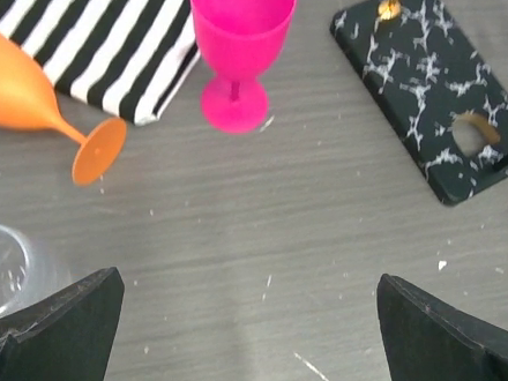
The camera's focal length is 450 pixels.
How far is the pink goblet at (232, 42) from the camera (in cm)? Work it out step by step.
Real size: about 7.0 cm
Opposite edges: (198, 42), (283, 42)
Apparent size = 283 - 198 = 85 px
Depth = focal length * real size / apparent size = 450 * 7.0 / 85 = 37.1 cm
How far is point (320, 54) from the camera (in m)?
0.530
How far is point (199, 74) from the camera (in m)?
0.508
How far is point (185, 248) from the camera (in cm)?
45.5
